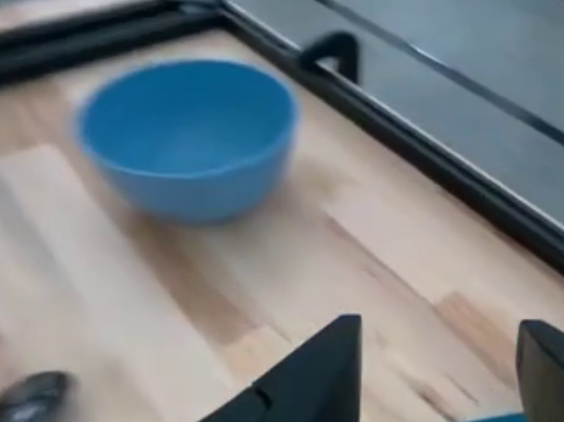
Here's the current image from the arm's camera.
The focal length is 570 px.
Input: Looking at this photo, what's the depth of the spot at pixel (470,347)?
Output: 0.343 m
Input: What is the depth value of the spot at pixel (439,271)?
Output: 0.393 m
Input: Need the closer of the spot at pixel (460,44) and the spot at pixel (70,23) to the camera.
Output: the spot at pixel (70,23)
Input: distance camera the spot at pixel (4,408)
Output: 0.321 m
Input: Distance of the spot at pixel (437,210) from the lens?
Output: 0.440 m
